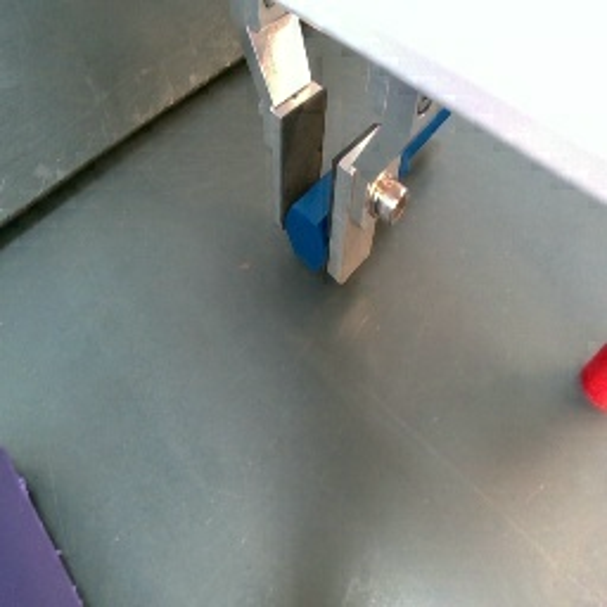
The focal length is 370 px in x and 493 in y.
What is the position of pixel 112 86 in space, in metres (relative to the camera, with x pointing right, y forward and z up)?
(-0.093, 0.186, 0.083)

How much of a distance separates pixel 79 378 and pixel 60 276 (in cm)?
4.3

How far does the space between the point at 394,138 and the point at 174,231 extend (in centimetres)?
10.6

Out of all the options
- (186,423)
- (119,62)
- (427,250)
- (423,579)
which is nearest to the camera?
(423,579)

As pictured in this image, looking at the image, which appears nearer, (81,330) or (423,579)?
(423,579)

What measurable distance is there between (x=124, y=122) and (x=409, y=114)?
0.153 m

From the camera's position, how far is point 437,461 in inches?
4.76

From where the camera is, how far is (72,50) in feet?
0.580

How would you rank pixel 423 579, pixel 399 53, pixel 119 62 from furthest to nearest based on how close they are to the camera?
pixel 119 62
pixel 423 579
pixel 399 53

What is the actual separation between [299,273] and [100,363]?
82 mm

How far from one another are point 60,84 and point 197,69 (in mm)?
70

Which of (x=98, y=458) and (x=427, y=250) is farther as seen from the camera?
(x=427, y=250)

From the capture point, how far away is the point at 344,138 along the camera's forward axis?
199 millimetres

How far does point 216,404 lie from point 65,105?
0.443 feet

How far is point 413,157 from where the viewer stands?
19.1 cm

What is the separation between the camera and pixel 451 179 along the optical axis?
183mm

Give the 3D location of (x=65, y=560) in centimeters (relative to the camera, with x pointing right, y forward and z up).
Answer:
(-6.9, 10.9, -5.7)

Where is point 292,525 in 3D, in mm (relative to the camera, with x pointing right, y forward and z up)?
(-1, 113, -50)

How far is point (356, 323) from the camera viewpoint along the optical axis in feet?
0.478

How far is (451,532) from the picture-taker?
0.111m

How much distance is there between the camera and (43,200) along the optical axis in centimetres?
18.2

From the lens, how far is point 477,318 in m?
0.146
